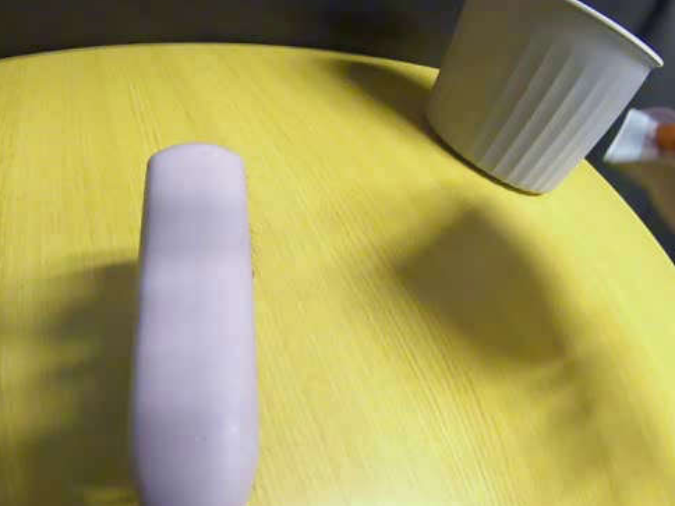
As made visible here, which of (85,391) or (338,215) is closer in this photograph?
(85,391)

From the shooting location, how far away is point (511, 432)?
253 mm

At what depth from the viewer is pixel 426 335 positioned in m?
0.28

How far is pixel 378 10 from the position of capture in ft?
1.65

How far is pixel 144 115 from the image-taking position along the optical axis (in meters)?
0.34

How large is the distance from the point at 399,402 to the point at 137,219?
7.93 inches

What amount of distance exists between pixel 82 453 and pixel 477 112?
0.47 metres

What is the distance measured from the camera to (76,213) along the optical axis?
0.24 m

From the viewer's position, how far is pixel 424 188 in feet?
1.31

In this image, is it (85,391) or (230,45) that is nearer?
(85,391)

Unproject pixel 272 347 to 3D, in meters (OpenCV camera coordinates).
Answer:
(-0.034, 0.057, 0.231)

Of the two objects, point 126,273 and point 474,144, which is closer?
point 126,273

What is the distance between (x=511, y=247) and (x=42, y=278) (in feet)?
1.22

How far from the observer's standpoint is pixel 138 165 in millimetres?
295

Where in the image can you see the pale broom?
(195,340)

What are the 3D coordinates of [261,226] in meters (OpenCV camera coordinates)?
(-0.049, -0.020, 0.291)

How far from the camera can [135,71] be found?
1.299 ft

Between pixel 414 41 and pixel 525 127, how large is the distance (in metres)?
0.28
